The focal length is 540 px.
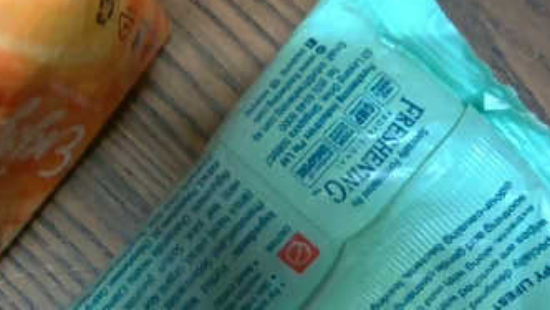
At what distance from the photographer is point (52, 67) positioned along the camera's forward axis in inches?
2.78

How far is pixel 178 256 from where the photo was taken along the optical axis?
87mm

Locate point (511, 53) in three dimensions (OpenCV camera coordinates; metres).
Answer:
(0.047, -0.020, 0.113)

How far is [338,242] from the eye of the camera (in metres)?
0.09

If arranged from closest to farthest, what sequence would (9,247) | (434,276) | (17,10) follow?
(17,10) → (434,276) → (9,247)

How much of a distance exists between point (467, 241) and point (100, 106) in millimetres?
66

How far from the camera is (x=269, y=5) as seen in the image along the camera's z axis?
4.44 inches

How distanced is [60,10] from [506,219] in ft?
0.23

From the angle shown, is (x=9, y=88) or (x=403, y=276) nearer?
(x=9, y=88)

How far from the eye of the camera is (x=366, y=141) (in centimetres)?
8.7

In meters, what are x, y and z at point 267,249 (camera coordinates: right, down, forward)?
(-0.001, 0.016, 0.088)

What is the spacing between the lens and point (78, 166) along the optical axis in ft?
0.36

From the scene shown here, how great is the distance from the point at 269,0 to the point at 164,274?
0.06m

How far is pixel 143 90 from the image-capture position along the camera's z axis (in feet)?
0.36

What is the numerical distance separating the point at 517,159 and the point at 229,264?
0.161 ft

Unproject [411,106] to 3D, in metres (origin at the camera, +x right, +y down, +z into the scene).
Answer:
(0.021, -0.007, 0.088)

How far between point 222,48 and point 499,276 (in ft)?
0.22

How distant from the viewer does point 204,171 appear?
0.09 metres

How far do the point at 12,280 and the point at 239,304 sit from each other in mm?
53

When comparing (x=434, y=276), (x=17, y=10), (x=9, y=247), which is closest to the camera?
(x=17, y=10)

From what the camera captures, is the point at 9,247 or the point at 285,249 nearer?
the point at 285,249

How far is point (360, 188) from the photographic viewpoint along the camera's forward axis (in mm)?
87

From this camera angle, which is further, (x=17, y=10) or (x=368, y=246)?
(x=368, y=246)
